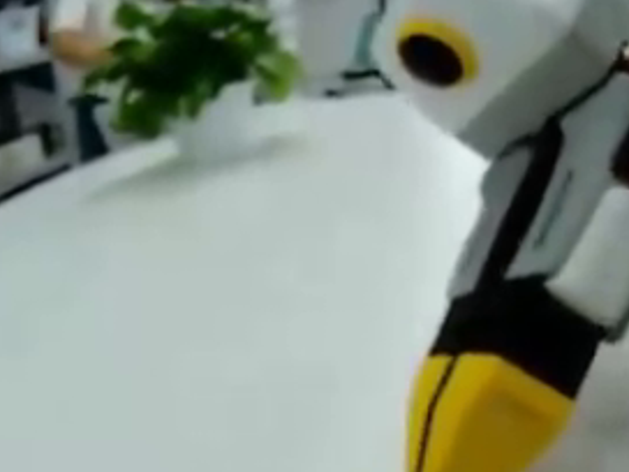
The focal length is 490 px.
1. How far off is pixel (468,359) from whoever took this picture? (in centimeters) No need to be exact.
11
